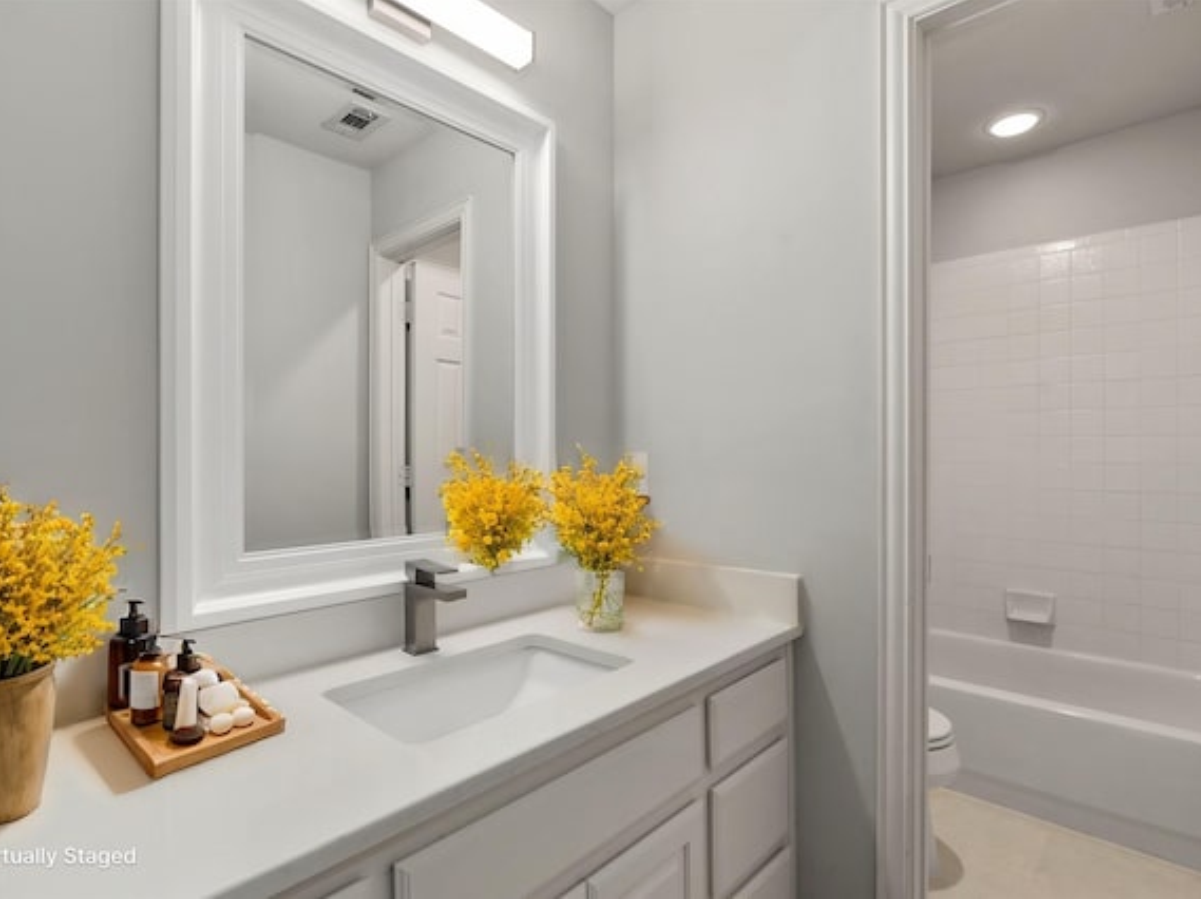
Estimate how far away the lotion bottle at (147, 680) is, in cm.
83.6
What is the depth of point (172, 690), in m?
0.826
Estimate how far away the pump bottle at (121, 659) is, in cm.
89.4
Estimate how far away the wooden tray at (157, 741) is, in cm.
80.4
